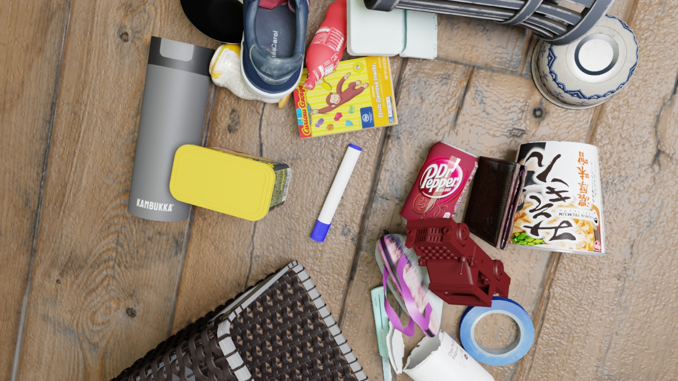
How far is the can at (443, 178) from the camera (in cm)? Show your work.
Edges: (445, 143), (406, 224)
True size ≈ 11.5 cm
Size in pixels = sqrt((445 - 406)^2 + (224 - 143)^2) = 90 px
Focal length ≈ 490 px
Distance = focal length * true size / size in pixels = 490 * 11.5 / 90 = 62.6 cm
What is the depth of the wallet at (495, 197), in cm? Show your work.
Edges: (504, 160), (484, 241)
True size ≈ 10.0 cm
Size in pixels = sqrt((504 - 484)^2 + (241 - 160)^2) = 83 px
Distance = focal length * true size / size in pixels = 490 * 10.0 / 83 = 59.0 cm
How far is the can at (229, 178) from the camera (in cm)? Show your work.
Edges: (171, 168), (286, 196)
True size ≈ 15.8 cm
Size in pixels = sqrt((286 - 171)^2 + (196 - 168)^2) = 118 px
Distance = focal length * true size / size in pixels = 490 * 15.8 / 118 = 65.6 cm
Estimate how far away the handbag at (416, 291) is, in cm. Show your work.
Edges: (383, 234), (437, 332)
True size ≈ 13.5 cm
Size in pixels = sqrt((437 - 383)^2 + (332 - 234)^2) = 112 px
Distance = focal length * true size / size in pixels = 490 * 13.5 / 112 = 59.1 cm
